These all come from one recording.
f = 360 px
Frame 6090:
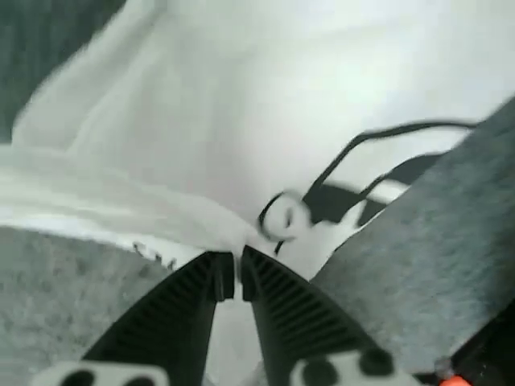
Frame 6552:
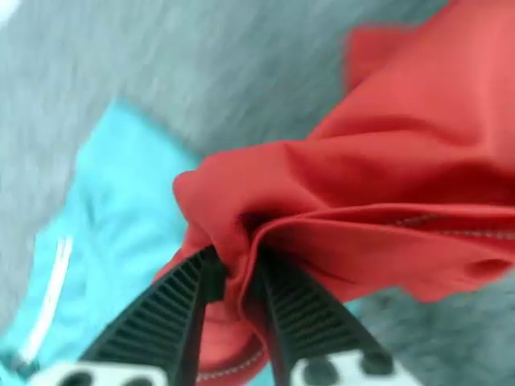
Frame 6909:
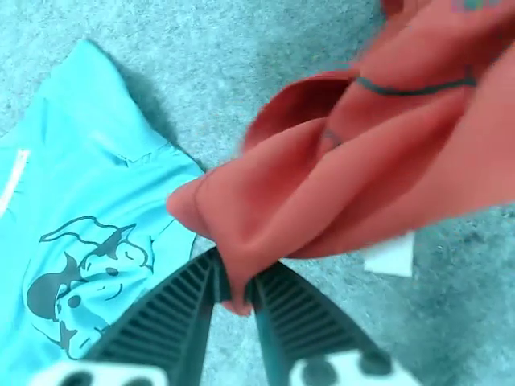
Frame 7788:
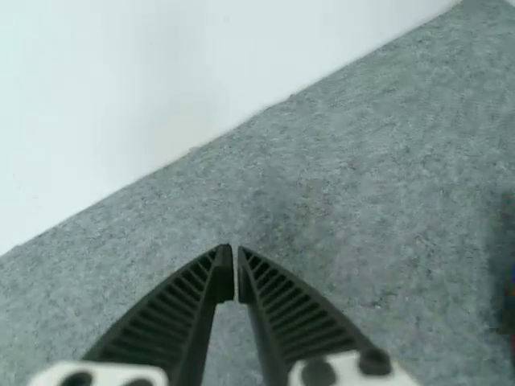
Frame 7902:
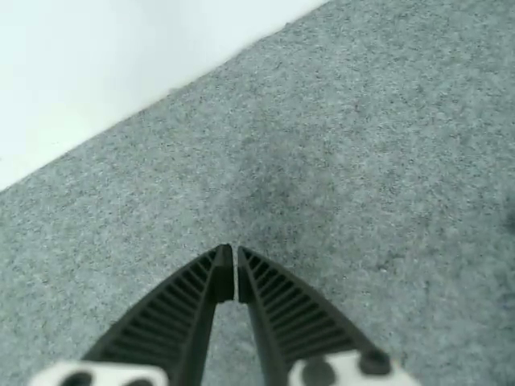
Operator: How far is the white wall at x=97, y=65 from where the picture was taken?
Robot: 320 millimeters.
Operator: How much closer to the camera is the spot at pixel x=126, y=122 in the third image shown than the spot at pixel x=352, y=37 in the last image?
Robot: 102 millimeters.
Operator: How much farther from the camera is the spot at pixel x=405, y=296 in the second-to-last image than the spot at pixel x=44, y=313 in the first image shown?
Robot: 91 millimeters.
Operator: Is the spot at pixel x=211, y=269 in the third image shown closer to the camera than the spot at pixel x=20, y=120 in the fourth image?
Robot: Yes.
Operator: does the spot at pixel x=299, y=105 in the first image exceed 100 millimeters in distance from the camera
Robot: Yes.
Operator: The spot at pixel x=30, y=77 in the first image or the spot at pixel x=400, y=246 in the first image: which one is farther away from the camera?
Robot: The spot at pixel x=400, y=246 in the first image.
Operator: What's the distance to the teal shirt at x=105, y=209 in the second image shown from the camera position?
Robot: 253 millimeters.
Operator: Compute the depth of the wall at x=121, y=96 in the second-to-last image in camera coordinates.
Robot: 354 millimeters.
